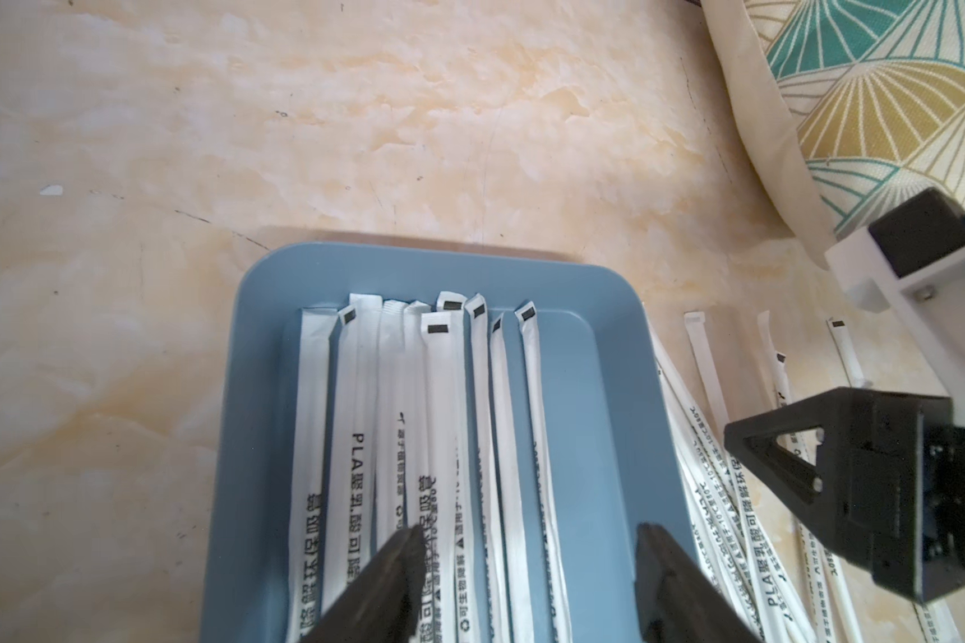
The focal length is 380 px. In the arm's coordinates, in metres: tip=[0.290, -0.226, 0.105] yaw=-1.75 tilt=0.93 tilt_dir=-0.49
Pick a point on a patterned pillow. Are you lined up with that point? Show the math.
Patterned pillow: at (920, 87)
Going straight down, the gripper lands at: (454, 526)
Error right in the image: about 0.242 m
Error up in the image: about 0.229 m
Image right, in the arm's axes = (cos(yaw), sin(yaw)) = (cos(-1.75), sin(-1.75)) = (-0.178, -0.984)
Image up, in the arm's axes = (-sin(yaw), cos(yaw)) = (0.984, -0.178)
Move = error right * image right + error up * image up = 0.242 * (-0.178, -0.984) + 0.229 * (0.984, -0.178) = (0.182, -0.279) m
Target = tip + move = (0.290, -0.226) + (0.182, -0.279) = (0.472, -0.505) m
Distance to move = sqrt(0.182^2 + (-0.279)^2) = 0.333 m
Lined up (within 0.02 m)? 0.333 >= 0.02, so no
